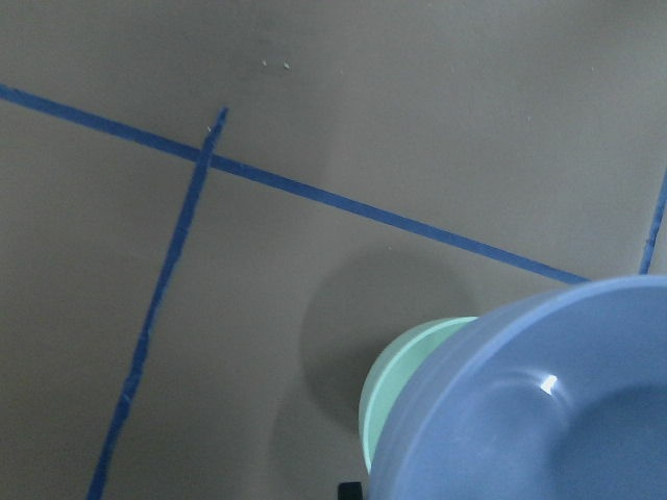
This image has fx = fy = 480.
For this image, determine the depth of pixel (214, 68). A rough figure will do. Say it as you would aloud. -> thirty-five centimetres
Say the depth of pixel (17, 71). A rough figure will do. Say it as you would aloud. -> thirty-two centimetres
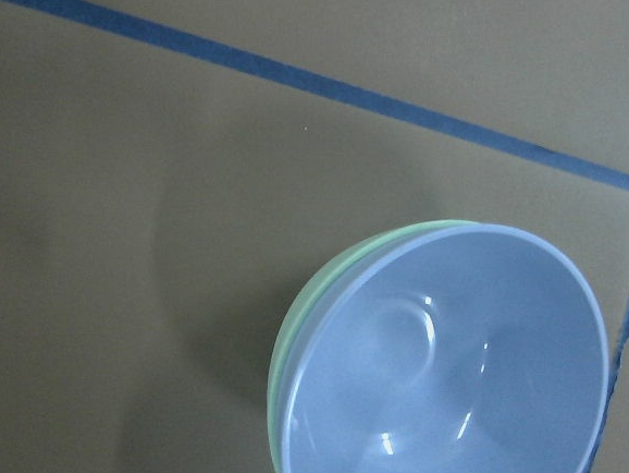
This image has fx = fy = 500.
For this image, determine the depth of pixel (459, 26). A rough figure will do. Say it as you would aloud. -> twenty-seven centimetres
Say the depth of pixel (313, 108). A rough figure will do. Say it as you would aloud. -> twenty-five centimetres
